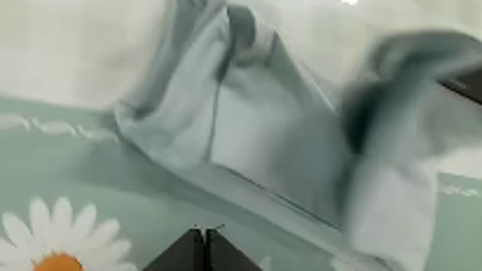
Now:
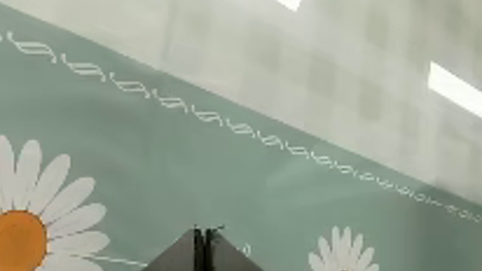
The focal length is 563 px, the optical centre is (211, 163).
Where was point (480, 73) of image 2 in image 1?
out of view
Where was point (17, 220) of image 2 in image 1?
[57, 261]
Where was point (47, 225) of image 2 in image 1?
[82, 262]
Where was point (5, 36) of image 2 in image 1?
[32, 122]
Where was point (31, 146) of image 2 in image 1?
[62, 202]
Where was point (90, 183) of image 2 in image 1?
[115, 224]
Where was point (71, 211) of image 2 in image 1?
[101, 249]
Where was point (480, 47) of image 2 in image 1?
out of view
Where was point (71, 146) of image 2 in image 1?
[94, 196]
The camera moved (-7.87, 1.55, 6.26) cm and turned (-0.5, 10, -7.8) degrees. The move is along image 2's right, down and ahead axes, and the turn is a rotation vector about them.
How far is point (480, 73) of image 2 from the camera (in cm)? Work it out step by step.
In image 1: out of view, so can't triangulate
Depth by eye ≈ 74.3 cm
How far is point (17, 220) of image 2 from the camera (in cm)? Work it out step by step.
In image 1: (57, 261)
Lens distortion: small
Corrected for the turn = (57, 261) rotated by (0.5, -10, 7.8) degrees = (-67, 232)
Shift in x = -67 - 17 = -84 px
Pixels from centre = -67 - 211 = -278 px
Depth = (focal length × move right - pixels from centre × move ahead) / shift = (563 × (-7.87) - (-278) × 6.26) / (-84) = (-4430.81 - (-1740.28)) / (-84) = -2690.53 / (-84) = 32.0 cm
